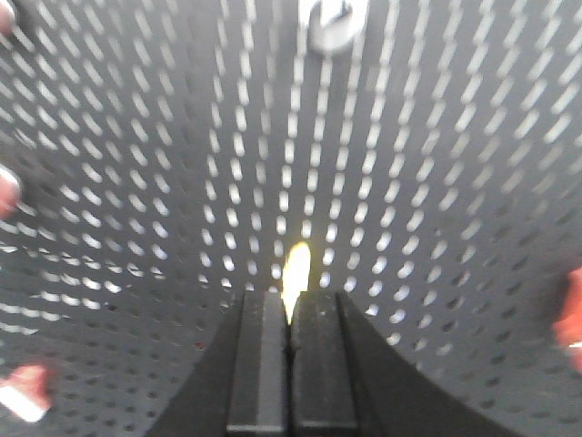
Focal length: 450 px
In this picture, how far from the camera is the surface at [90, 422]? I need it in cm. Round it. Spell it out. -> Thirty-five centimetres.
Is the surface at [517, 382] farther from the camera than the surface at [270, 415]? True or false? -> True.
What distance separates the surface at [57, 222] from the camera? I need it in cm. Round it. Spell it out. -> Thirty-one centimetres.
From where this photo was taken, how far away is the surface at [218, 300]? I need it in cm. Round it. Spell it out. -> Thirty-one centimetres.
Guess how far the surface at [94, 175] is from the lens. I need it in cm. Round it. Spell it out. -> Thirty centimetres.
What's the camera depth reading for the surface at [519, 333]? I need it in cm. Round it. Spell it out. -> Twenty-eight centimetres.
